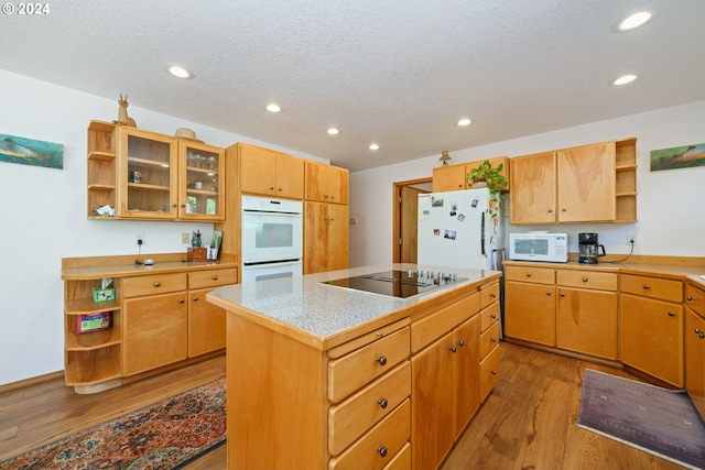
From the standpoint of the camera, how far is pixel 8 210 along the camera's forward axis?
213 cm

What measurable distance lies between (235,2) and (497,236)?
3.12 m

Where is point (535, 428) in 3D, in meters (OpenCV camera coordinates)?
(1.12, 1.19, 1.71)

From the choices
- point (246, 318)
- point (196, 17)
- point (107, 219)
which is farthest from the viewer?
point (107, 219)

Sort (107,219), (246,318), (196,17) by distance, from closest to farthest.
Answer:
(246,318) → (196,17) → (107,219)

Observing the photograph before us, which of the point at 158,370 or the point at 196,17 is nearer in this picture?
the point at 196,17

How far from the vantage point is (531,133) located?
3309mm

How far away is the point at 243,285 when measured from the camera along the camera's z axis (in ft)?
4.88

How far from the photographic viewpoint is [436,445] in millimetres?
1295

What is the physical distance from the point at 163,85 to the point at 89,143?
2.93 feet

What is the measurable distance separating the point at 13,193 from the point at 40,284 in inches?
28.9

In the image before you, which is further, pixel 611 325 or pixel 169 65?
pixel 611 325

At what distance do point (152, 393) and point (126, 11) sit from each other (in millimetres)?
2470

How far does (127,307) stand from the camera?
2146 millimetres

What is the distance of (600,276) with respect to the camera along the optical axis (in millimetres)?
2521

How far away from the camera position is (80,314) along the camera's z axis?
204 centimetres

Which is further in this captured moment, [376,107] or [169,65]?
[376,107]

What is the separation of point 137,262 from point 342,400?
8.77 ft

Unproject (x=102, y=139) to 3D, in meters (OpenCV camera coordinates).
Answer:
(-2.22, -0.85, 2.48)

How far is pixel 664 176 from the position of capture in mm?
2645

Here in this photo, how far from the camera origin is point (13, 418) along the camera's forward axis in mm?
1769

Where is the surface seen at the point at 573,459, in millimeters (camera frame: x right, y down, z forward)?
(1169, 1190, 1476)

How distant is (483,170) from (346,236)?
188cm
